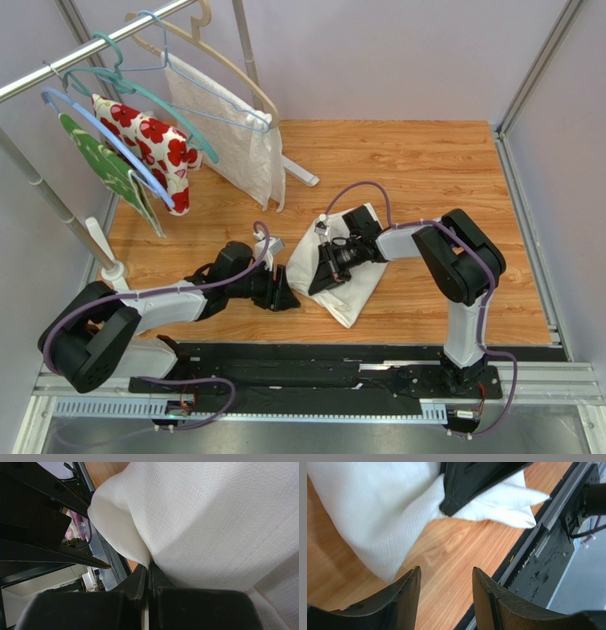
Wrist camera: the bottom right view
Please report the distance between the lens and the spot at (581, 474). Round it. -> 15 inches
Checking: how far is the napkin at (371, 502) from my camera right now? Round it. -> 5 inches
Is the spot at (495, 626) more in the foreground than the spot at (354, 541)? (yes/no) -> Yes
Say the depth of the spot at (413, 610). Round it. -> 5 inches
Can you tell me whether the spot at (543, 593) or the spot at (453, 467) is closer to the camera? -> The spot at (453, 467)
